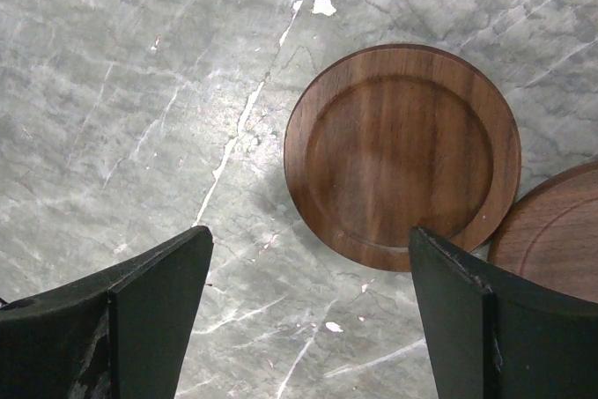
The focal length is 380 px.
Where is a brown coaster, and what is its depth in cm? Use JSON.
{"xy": [403, 160], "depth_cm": 14.5}
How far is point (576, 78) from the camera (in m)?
0.127
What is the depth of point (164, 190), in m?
0.186
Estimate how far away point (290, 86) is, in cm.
15.3
